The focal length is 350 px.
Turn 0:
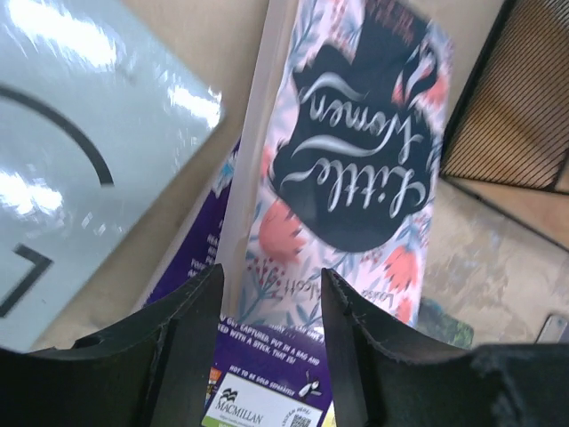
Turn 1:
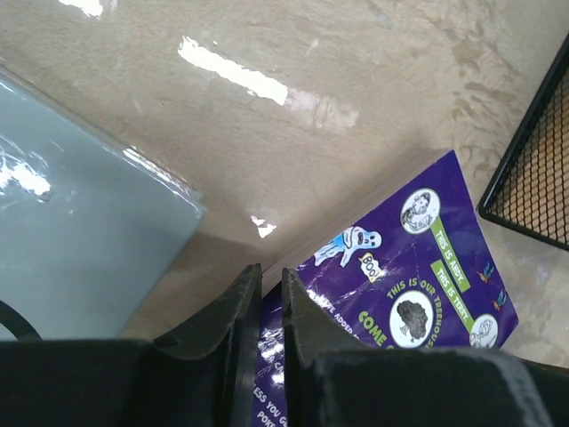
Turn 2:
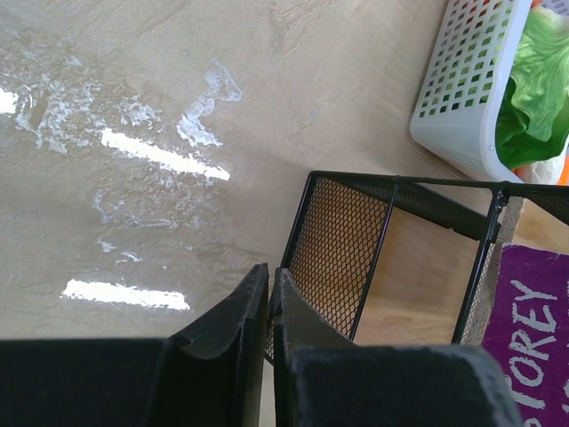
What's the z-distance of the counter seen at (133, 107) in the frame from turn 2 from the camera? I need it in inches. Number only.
8.4
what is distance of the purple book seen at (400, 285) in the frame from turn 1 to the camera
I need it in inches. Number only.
6.7
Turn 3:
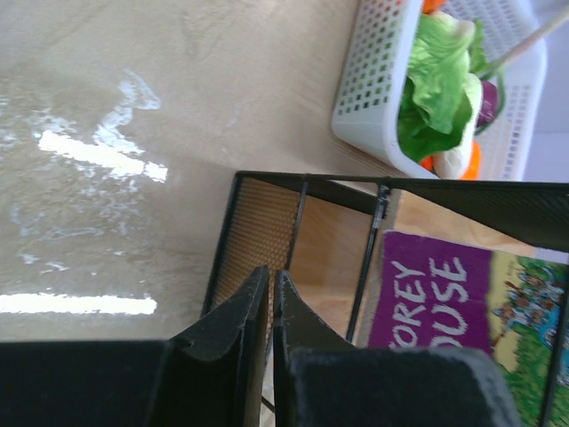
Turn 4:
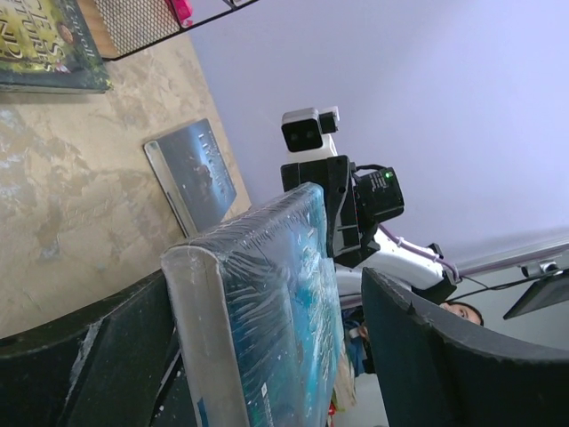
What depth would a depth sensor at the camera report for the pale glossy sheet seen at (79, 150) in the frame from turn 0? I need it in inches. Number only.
6.4
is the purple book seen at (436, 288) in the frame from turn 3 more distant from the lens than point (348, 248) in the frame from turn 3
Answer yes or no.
no
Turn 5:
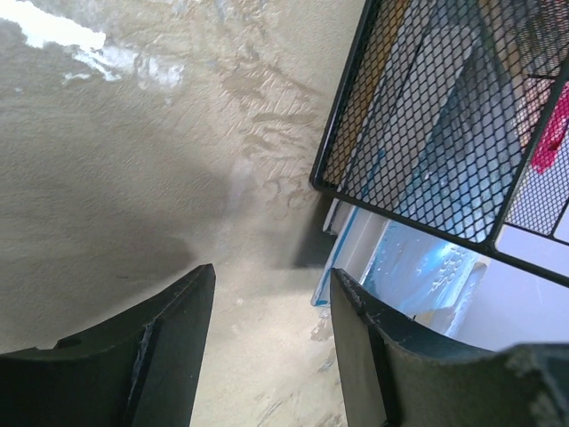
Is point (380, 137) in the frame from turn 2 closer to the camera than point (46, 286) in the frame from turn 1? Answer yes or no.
no
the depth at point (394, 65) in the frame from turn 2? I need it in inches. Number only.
12.9
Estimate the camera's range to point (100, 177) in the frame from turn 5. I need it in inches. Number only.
4.5
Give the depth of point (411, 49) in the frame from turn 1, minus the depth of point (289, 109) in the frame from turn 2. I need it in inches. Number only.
-4.6
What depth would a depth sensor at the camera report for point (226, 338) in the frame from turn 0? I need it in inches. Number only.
7.1
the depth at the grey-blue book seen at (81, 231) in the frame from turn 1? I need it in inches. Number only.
4.3
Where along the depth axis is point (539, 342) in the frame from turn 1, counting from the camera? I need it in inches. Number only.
12.9
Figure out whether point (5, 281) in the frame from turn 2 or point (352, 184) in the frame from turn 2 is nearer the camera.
point (5, 281) in the frame from turn 2
